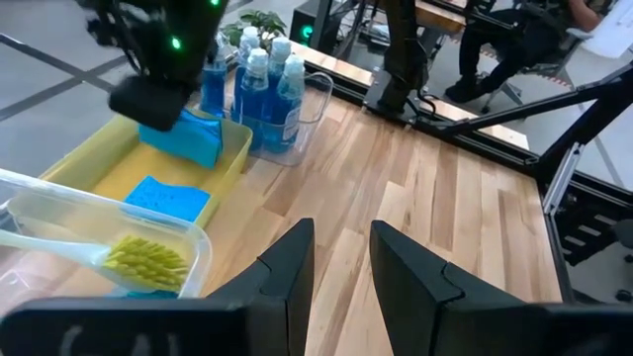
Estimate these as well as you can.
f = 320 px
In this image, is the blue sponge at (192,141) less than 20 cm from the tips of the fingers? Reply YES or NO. NO
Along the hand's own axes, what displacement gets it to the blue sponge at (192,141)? left by 20.5 cm, down by 5.6 cm, forward by 38.2 cm
